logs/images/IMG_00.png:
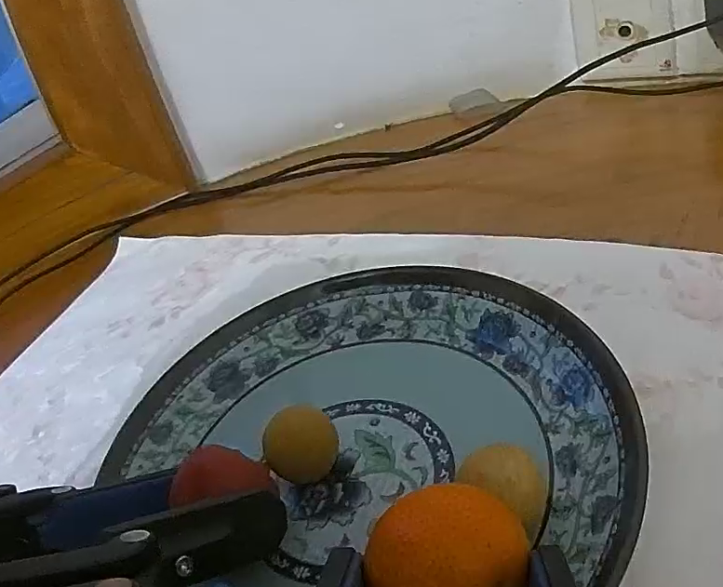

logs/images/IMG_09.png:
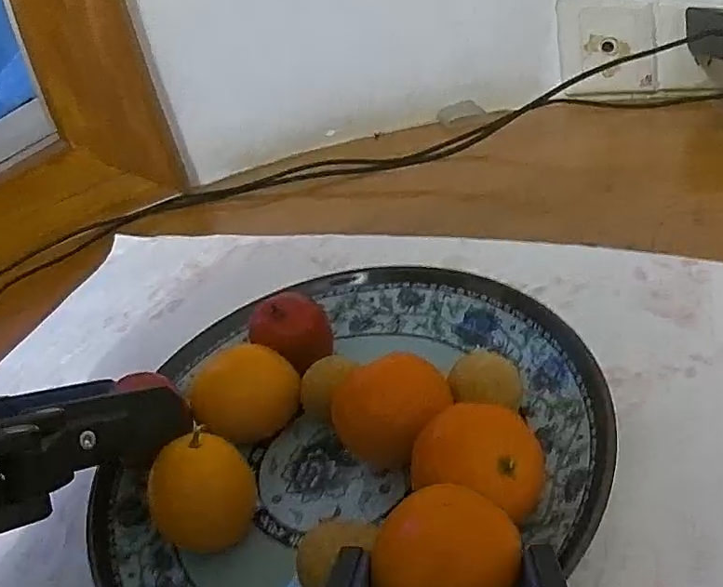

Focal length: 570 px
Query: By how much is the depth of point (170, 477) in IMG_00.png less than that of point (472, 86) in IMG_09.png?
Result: 0.306 m
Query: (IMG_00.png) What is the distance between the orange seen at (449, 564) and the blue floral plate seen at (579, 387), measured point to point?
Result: 0.080 m
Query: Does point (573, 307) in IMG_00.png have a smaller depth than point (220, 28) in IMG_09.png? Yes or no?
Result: yes
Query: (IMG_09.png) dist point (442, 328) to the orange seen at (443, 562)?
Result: 0.128 m
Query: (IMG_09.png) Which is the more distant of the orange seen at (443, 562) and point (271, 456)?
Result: point (271, 456)
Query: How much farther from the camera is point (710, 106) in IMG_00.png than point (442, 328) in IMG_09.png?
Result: 0.144 m
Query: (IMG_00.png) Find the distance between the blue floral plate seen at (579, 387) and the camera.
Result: 0.159 m
